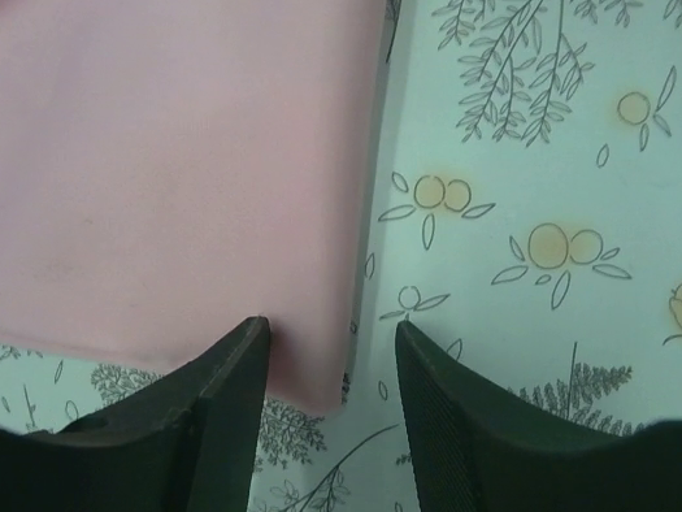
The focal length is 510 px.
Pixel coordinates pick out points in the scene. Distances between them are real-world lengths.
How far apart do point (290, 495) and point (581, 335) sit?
0.333 ft

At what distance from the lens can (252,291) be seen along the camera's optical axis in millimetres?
155

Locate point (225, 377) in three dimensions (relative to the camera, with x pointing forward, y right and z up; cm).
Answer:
(9.7, -2.2, -2.3)

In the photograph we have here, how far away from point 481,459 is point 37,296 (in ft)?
0.534

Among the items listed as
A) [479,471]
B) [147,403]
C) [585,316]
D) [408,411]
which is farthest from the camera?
[585,316]

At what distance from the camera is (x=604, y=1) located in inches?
5.48

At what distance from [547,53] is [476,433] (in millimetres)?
115

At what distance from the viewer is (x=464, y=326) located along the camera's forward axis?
14.9cm

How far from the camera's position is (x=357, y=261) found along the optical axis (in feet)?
0.506

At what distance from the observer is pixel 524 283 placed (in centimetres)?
14.5

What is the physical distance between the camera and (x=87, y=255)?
6.52 inches

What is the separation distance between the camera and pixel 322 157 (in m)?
0.150

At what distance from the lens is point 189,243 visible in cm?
15.9

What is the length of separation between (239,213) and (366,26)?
6.6cm

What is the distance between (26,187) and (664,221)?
0.197 meters

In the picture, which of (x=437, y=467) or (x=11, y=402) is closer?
(x=437, y=467)

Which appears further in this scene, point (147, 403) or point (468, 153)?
point (468, 153)

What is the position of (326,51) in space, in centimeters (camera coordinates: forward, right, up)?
(15.0, -0.4, 6.0)

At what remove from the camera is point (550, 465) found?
44mm

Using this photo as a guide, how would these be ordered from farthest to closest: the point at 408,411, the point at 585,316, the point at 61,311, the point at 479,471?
the point at 61,311
the point at 585,316
the point at 408,411
the point at 479,471

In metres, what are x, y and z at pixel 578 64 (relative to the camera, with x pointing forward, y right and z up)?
(0.141, 0.065, 0.052)

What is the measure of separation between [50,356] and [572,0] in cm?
20.0

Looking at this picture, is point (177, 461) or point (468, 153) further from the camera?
point (468, 153)
